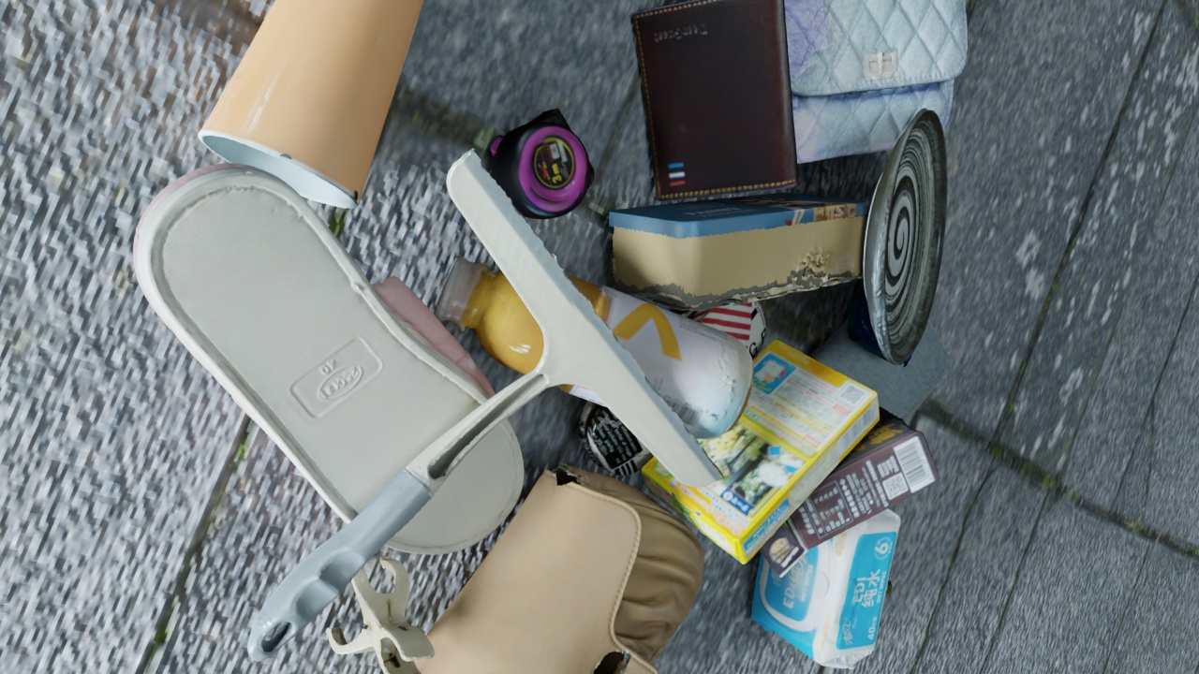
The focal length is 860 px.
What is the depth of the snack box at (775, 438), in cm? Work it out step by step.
Opposite edges: (843, 373), (697, 529)
True size ~ 14.0 cm
Size in the image = sqrt((843 - 697)**2 + (529 - 373)**2) = 214 px
Depth = focal length * true size / size in the image = 860 * 14.0 / 214 = 56.3 cm
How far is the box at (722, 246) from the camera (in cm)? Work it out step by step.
Opposite edges: (611, 261), (863, 240)
True size ~ 16.7 cm
Size in the image = sqrt((863 - 611)**2 + (261 - 240)**2) = 253 px
Depth = focal length * true size / size in the image = 860 * 16.7 / 253 = 56.8 cm
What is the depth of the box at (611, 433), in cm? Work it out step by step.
Opposite edges: (593, 461), (757, 301)
True size ~ 15.7 cm
Size in the image = sqrt((757 - 593)**2 + (461 - 301)**2) = 229 px
Depth = focal length * true size / size in the image = 860 * 15.7 / 229 = 59.0 cm
